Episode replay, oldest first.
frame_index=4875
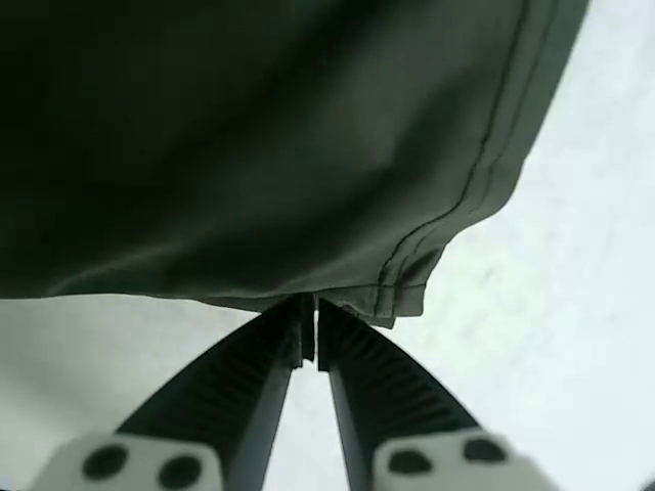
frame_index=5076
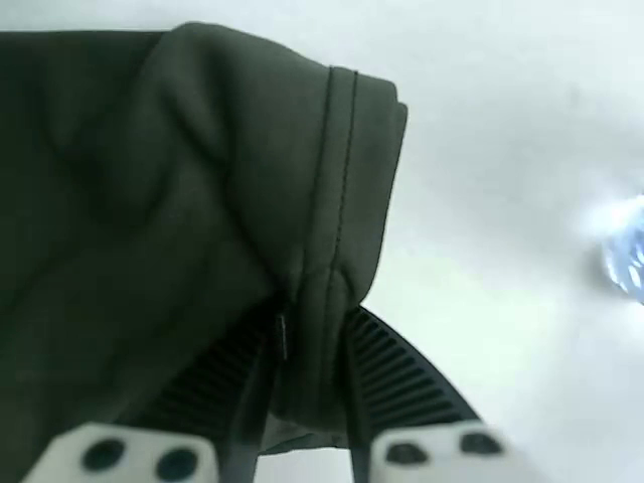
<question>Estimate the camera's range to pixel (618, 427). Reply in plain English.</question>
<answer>I'd say 7.8 inches.</answer>
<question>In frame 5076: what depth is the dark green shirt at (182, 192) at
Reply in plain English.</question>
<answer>Its depth is about 5.6 inches.</answer>
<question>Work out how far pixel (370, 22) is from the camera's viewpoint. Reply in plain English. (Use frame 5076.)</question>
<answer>6.0 inches or so.</answer>
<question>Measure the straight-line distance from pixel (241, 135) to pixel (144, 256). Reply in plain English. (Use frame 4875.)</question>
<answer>That's roughly 1.9 inches.</answer>
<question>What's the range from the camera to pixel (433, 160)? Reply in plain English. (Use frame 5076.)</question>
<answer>Pixel (433, 160) sits about 6.5 inches away.</answer>
